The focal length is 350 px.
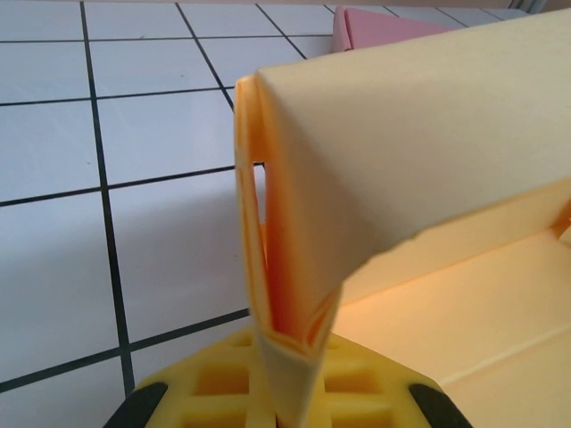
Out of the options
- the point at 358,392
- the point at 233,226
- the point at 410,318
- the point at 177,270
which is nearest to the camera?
the point at 358,392

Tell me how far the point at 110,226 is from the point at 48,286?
0.136ft

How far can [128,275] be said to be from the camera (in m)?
0.170

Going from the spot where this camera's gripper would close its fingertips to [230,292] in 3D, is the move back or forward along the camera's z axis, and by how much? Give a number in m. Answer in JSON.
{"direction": "forward", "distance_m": 0.078}

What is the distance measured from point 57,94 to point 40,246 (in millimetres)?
144

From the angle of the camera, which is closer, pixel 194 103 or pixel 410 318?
pixel 410 318

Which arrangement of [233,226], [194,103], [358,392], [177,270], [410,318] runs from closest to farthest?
[358,392]
[410,318]
[177,270]
[233,226]
[194,103]

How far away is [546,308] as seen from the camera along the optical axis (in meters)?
0.153

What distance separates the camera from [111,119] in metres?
0.248

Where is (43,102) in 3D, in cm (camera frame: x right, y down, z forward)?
(-17.3, -8.2, 25.1)

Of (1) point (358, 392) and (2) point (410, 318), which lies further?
(2) point (410, 318)

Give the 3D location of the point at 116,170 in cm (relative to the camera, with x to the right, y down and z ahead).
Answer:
(-10.3, -2.8, 21.6)

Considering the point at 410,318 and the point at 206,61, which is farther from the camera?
the point at 206,61

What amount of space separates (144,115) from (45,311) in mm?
156

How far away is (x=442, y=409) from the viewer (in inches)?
2.21

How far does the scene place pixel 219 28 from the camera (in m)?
0.379

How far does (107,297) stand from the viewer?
0.528 ft

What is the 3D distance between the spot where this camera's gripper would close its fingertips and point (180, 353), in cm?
7.6

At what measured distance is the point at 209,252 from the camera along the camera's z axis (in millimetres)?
185

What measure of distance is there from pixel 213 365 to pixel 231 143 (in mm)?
198

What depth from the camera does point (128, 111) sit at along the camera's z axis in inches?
10.18

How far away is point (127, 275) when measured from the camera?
0.170 meters

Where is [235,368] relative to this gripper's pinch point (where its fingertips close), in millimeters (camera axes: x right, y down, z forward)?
(-11, -3, -23)

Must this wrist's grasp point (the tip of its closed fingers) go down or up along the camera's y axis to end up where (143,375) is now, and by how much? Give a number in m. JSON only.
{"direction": "down", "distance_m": 0.030}

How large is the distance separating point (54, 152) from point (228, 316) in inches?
6.17

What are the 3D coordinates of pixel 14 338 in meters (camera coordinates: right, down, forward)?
(-0.111, 0.050, 0.144)

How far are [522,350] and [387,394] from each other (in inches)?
4.60
